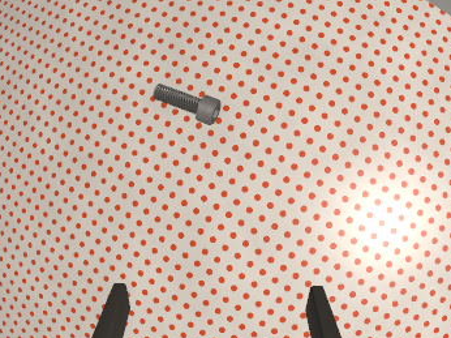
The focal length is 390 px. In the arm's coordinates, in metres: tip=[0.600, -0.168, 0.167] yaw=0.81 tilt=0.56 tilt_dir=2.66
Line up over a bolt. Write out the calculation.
Bolt: at (189, 103)
Where the gripper would land: (259, 238)
Gap right in the picture ≈ -0.061 m
Gap up in the picture ≈ 0.119 m
Picture right, in the arm's axes = (cos(yaw), sin(yaw)) = (cos(0.81), sin(0.81)) = (0.689, 0.724)
Picture up, in the arm's axes = (-sin(yaw), cos(yaw)) = (-0.724, 0.689)
Move = gap right · picture right + gap up · picture up = -0.061 · (0.689, 0.724) + 0.119 · (-0.724, 0.689) = (-0.128, 0.038) m
New position = tip + move = (0.600, -0.168) + (-0.128, 0.038) = (0.472, -0.130) m
Distance to move = √((-0.128)² + 0.038²) = 0.134 m
Lined up before the move (within 0.02 m)? 0.134 ≥ 0.02, so no
